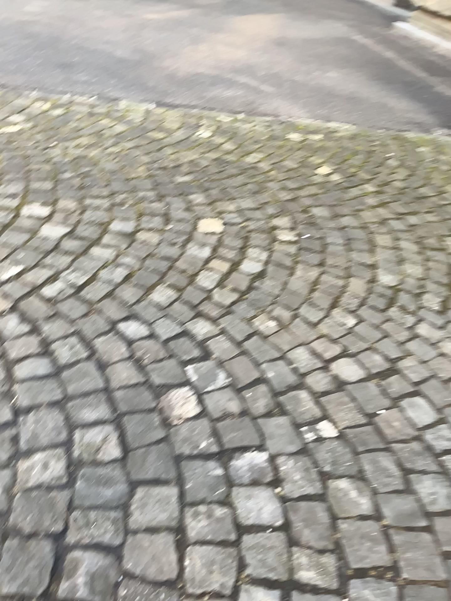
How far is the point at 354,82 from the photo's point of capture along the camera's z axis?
4.44 metres

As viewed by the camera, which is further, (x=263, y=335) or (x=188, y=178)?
(x=188, y=178)

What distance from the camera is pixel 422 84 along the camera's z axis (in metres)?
4.99

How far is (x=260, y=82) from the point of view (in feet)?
12.7

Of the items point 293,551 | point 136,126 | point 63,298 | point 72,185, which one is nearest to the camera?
point 293,551

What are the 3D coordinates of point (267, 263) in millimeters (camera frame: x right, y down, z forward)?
(161, -116, 1864)

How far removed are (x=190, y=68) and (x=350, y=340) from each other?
319 cm

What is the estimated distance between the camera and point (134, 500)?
1009 mm

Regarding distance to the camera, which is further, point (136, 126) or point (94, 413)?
point (136, 126)

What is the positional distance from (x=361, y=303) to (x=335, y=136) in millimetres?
1858

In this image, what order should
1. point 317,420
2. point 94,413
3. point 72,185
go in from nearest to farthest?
1. point 94,413
2. point 317,420
3. point 72,185

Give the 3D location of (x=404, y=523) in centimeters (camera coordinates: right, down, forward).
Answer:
(39, 50, 108)

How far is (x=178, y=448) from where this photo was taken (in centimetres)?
115

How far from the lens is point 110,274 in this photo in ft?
5.40

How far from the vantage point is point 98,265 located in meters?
1.68

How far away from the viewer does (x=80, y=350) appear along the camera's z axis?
1352 mm

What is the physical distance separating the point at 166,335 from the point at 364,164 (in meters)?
1.94

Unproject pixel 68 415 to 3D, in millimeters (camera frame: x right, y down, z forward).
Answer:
(-365, 283, 1163)

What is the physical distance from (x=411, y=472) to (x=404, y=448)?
0.07 meters

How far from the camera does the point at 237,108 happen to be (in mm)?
3371

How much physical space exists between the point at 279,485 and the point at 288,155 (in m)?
2.11

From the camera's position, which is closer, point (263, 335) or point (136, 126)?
point (263, 335)

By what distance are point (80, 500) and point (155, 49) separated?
13.6 feet
